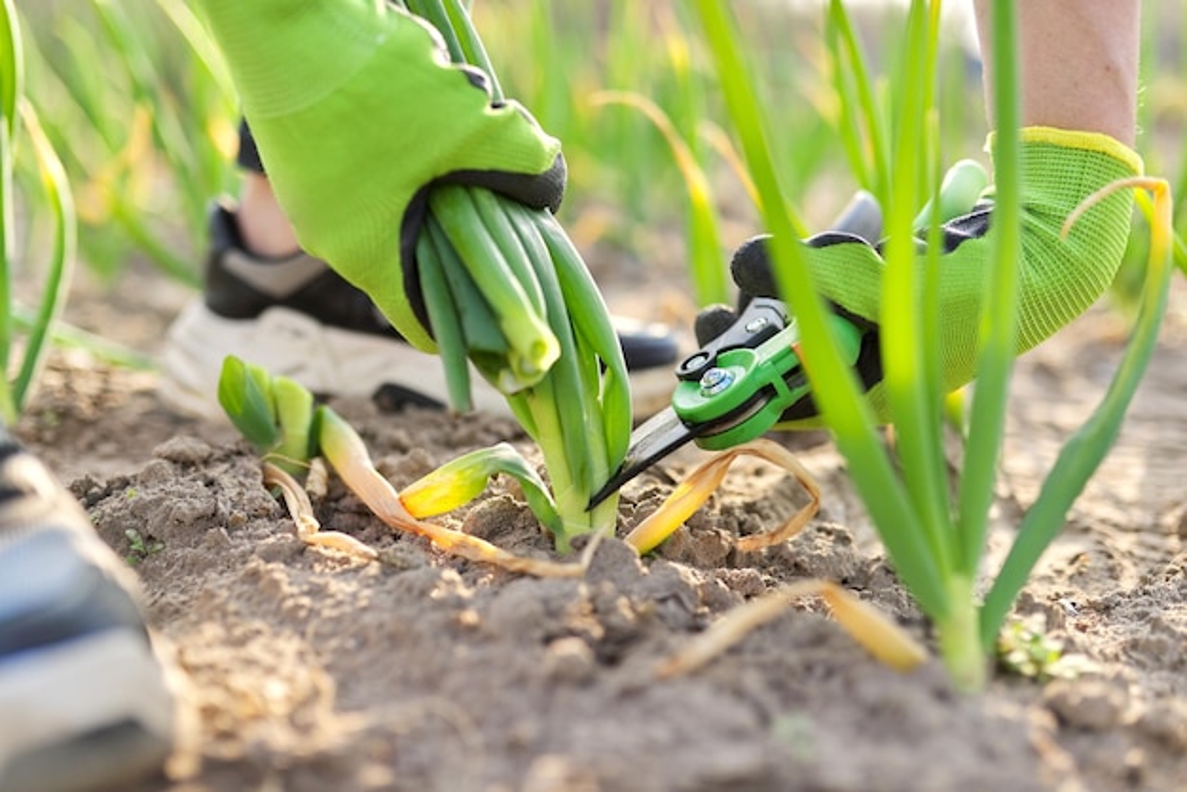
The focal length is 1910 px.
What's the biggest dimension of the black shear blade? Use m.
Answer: 0.050
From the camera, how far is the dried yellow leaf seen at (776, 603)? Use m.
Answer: 0.644
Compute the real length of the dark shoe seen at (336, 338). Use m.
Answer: 0.284
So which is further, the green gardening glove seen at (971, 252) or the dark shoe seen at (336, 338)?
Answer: dark shoe
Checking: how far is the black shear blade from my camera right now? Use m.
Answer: 0.788
